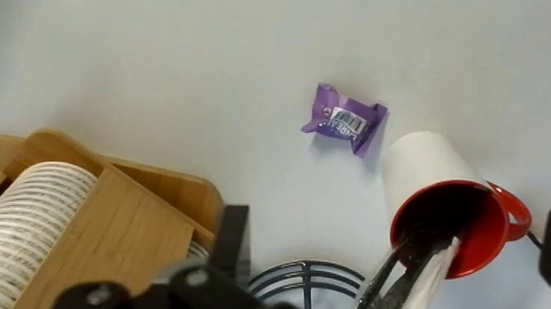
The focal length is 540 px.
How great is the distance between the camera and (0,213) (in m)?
0.398

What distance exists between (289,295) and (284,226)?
8.0cm

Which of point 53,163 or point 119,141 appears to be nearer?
point 53,163

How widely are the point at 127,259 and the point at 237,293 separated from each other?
30.7 cm

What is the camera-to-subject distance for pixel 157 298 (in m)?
0.116

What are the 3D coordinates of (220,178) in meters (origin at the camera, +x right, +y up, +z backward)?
(-0.050, -0.022, -0.504)

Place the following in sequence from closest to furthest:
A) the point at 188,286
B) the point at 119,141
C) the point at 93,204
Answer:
the point at 188,286, the point at 93,204, the point at 119,141

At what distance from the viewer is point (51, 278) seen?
34.1cm

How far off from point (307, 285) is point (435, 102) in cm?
21.3

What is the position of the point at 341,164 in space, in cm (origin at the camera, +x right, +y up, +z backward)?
(6.0, -0.9, -49.5)

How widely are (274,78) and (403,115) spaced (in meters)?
0.117

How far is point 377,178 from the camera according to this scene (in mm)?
500

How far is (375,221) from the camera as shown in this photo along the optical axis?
0.520 meters

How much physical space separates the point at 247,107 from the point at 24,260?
213mm

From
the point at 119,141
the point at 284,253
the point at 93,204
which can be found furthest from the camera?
the point at 284,253

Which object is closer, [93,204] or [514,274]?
[93,204]

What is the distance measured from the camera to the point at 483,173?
495 mm

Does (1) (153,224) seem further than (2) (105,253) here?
Yes

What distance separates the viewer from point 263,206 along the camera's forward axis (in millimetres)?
516

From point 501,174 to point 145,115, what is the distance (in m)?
0.326

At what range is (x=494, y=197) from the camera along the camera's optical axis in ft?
1.274

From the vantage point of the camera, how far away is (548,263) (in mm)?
154

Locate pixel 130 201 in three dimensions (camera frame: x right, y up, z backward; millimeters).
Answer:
(-119, -39, -451)
